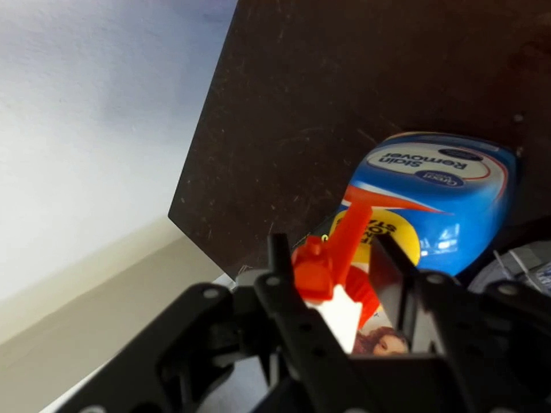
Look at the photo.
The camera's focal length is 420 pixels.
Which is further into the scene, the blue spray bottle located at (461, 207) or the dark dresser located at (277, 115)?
The dark dresser
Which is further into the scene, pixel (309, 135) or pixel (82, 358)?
Pixel (82, 358)
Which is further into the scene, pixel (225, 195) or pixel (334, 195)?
Pixel (225, 195)
